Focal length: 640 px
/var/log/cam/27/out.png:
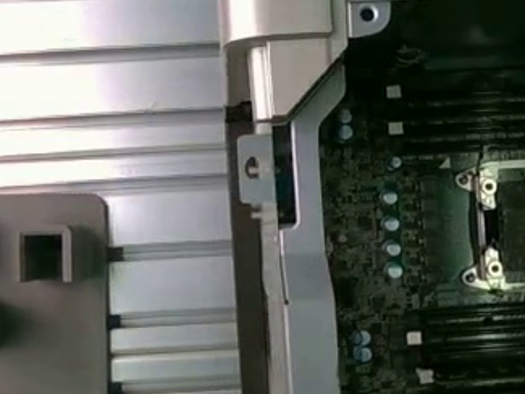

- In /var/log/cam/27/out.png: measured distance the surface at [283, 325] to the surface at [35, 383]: 21.3 centimeters
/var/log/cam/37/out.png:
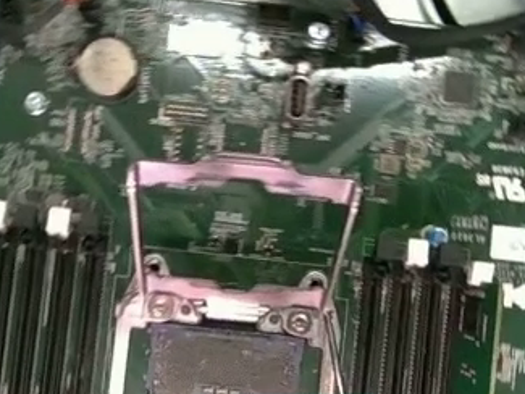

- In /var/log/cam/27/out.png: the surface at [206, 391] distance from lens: 37.5 centimeters
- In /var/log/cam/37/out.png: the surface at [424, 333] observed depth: 21.7 centimeters
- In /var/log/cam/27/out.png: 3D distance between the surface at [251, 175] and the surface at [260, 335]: 15.6 centimeters
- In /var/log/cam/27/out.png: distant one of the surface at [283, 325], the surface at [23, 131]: the surface at [23, 131]
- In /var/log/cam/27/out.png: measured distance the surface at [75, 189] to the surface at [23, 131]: 4.7 centimeters
